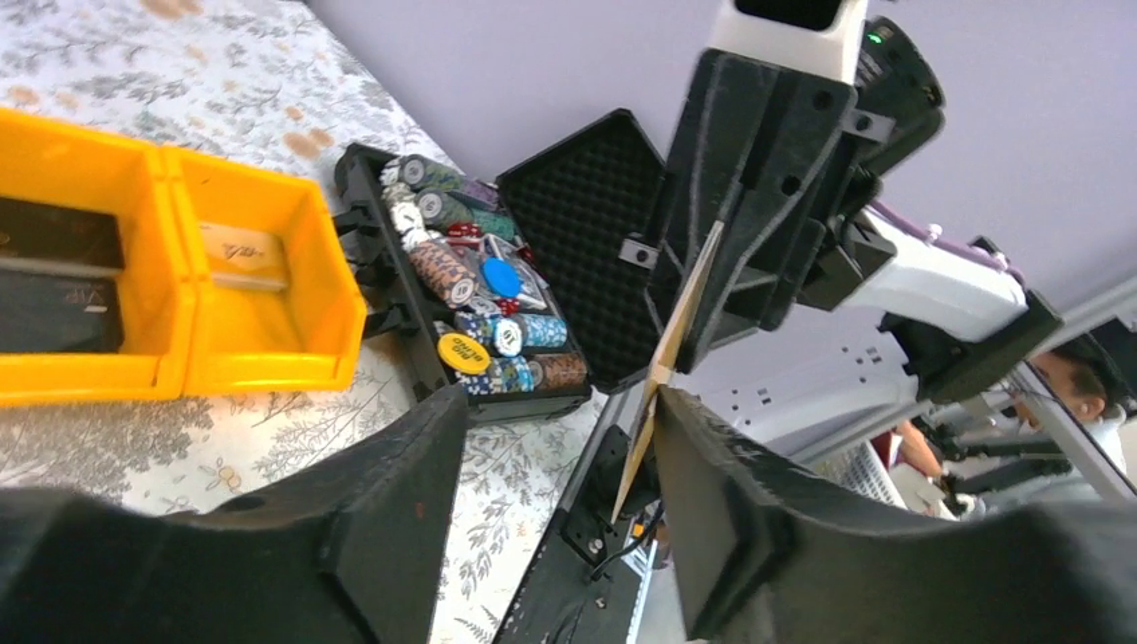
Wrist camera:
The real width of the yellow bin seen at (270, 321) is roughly 11.6 cm.
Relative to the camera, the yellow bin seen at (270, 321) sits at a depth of 47.9 cm.
